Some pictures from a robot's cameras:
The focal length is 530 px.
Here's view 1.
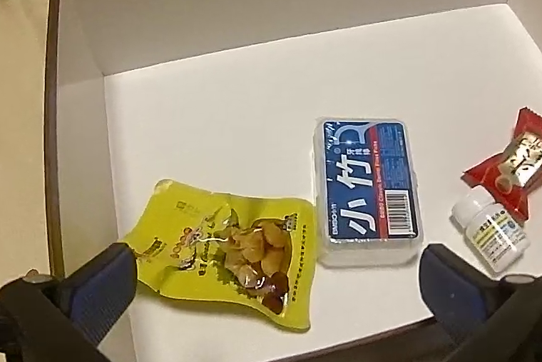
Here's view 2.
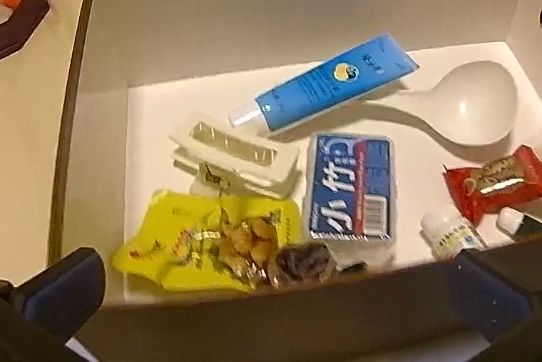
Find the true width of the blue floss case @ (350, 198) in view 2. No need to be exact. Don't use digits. fifty-five millimetres
